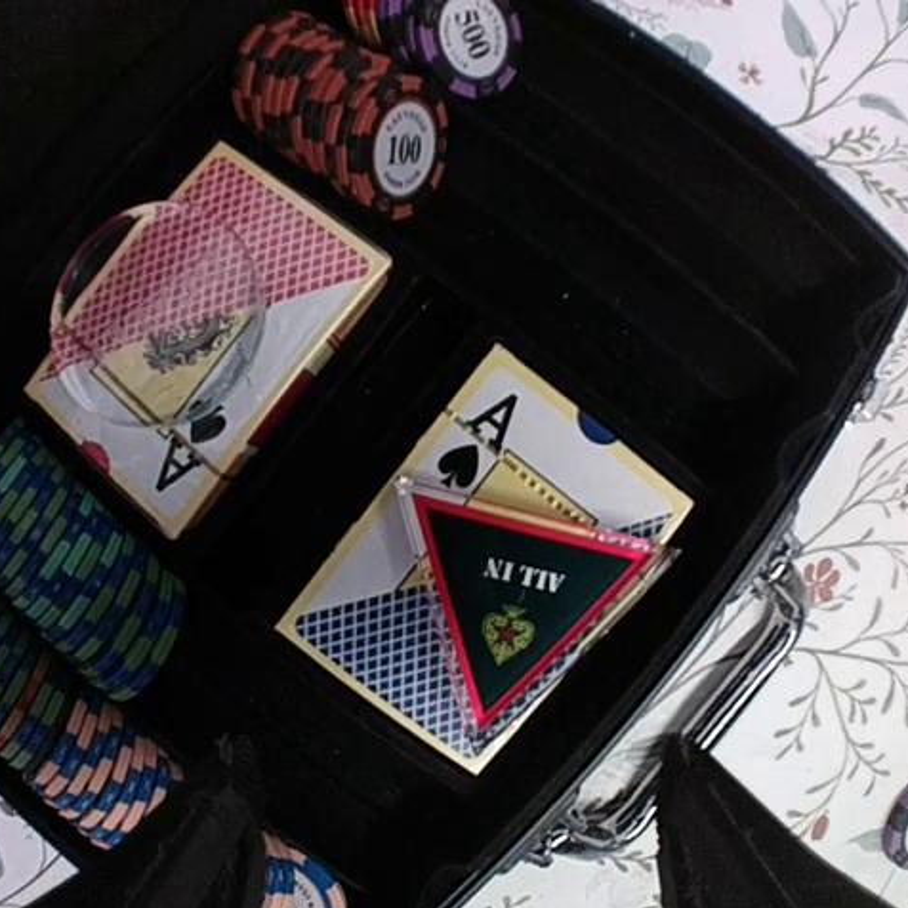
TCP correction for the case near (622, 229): right 4.3 cm, up 7.0 cm
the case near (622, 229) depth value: 16.4 cm
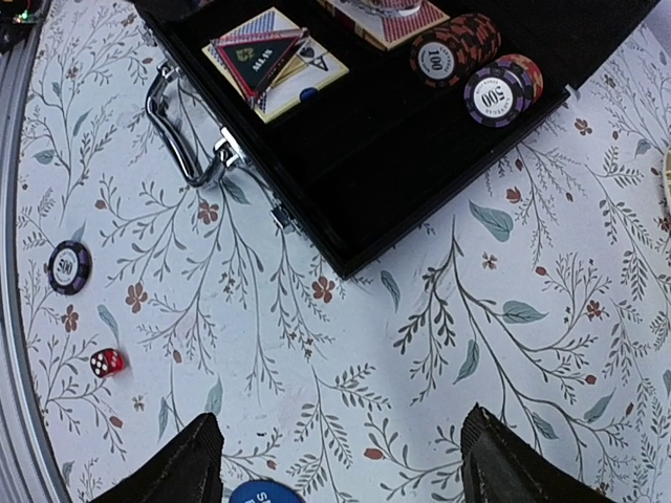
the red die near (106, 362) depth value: 18.2 cm
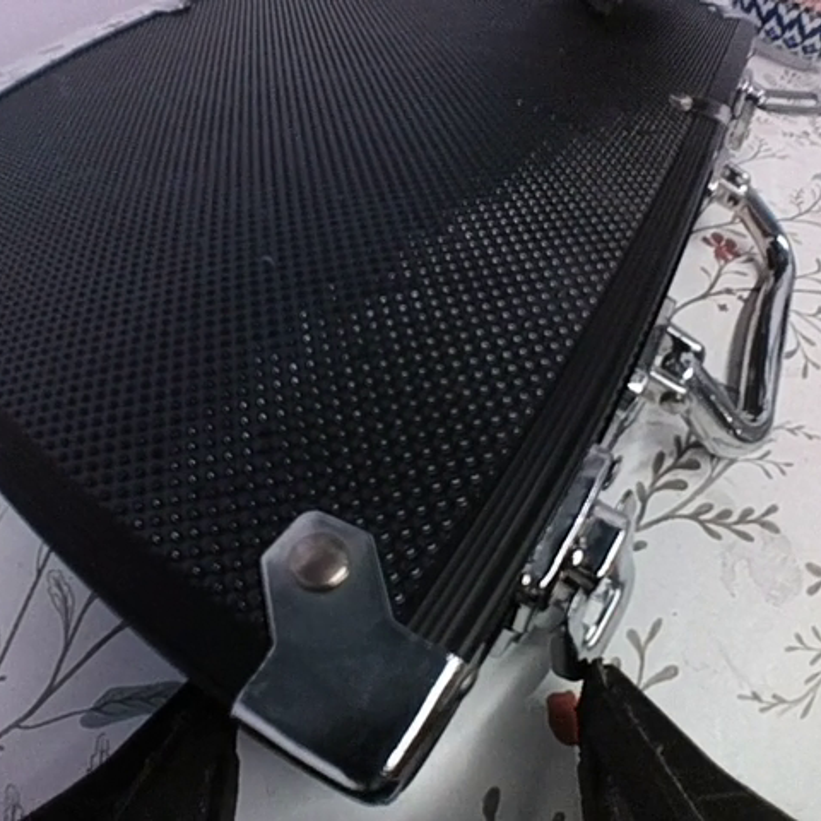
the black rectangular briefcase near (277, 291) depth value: 8.8 cm
